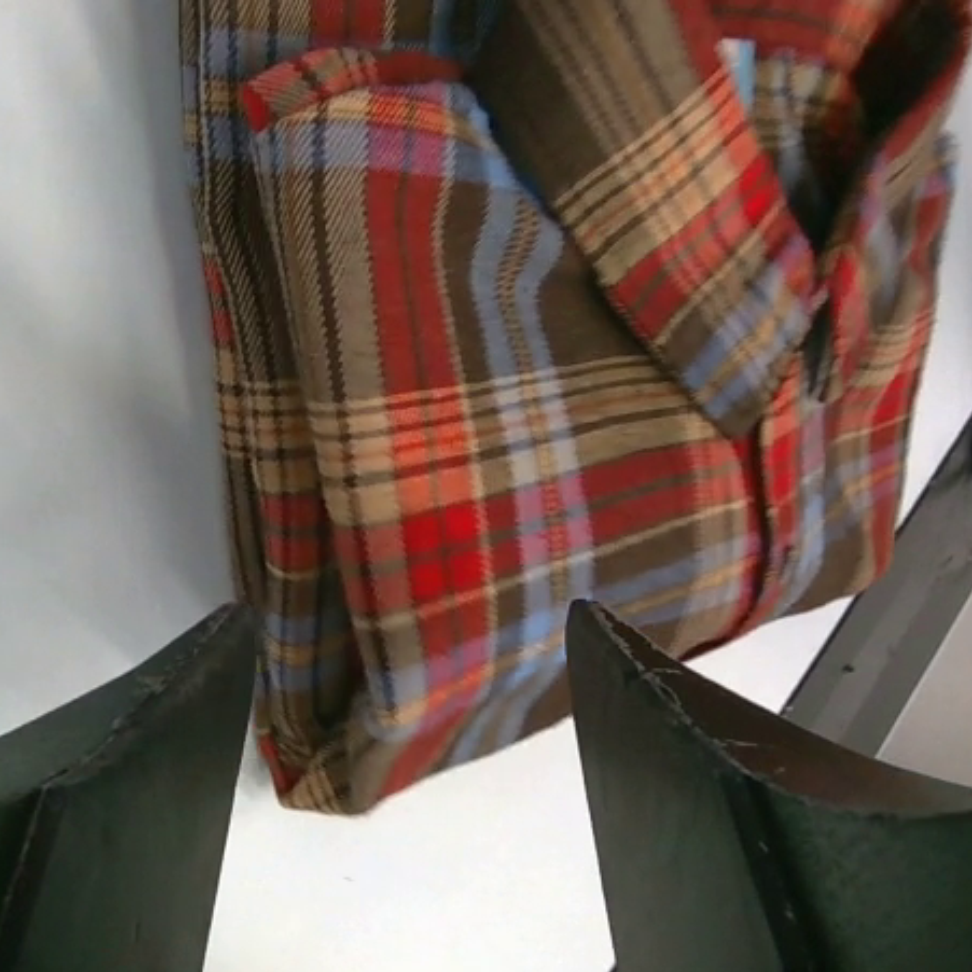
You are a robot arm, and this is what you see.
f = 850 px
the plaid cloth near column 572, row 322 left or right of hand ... Right.
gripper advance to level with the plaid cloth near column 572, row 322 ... 7 cm.
